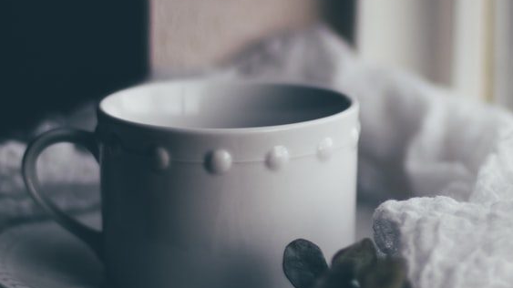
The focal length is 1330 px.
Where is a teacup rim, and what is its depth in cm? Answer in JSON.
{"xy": [228, 129], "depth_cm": 42.1}
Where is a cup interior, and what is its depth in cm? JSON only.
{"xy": [222, 104], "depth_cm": 50.6}
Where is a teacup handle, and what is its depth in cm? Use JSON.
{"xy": [35, 186], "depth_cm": 47.8}
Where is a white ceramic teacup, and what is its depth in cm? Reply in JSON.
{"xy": [214, 190], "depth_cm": 42.3}
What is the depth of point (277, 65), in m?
0.620
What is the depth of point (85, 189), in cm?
52.3
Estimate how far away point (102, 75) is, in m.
0.647
